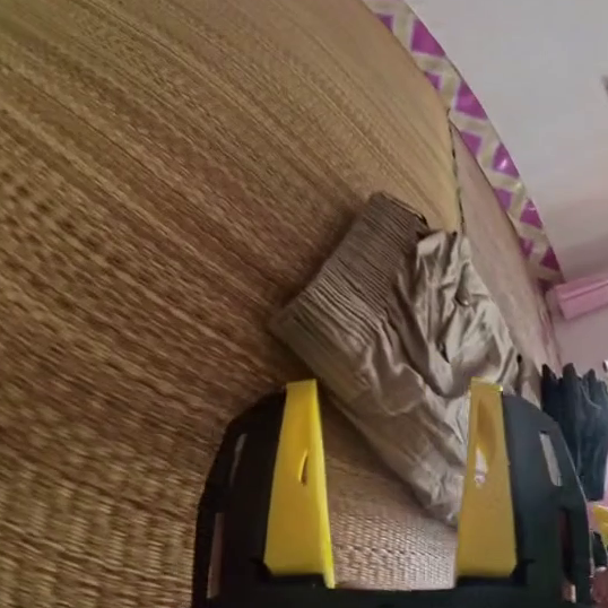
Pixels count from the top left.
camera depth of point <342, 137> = 0.55 metres
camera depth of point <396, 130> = 0.81 metres
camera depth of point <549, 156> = 1.96 metres
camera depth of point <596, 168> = 1.82 metres
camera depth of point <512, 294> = 1.28 metres
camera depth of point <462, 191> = 1.21 metres
